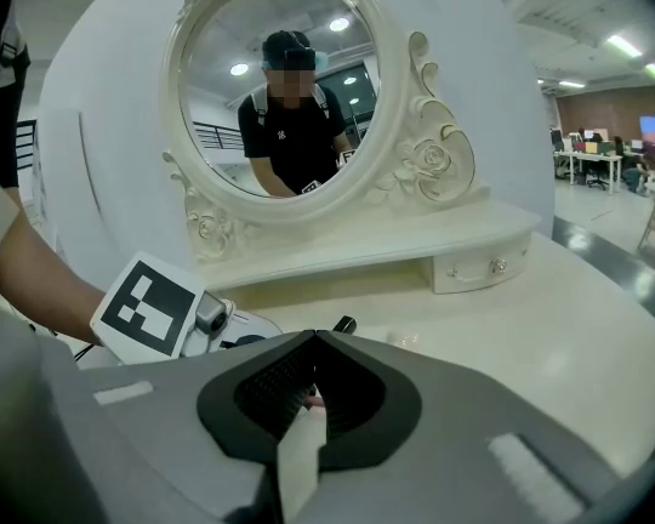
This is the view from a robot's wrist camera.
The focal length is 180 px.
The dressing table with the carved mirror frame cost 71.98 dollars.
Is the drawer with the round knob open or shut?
The drawer is shut.

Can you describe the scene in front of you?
You are facing a white dressing table with a mirror in an ornate carved frame, and a person in a black T-shirt and cap is reflected in it. An arm and a white square with a black-and-white marker pattern are on the left, and your gripper is at the bottom. An office area with desks is in the background on the right.

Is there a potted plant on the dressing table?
No, there isn't.

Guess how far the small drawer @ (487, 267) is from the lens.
21.3 centimeters

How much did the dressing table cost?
71.98 dollars

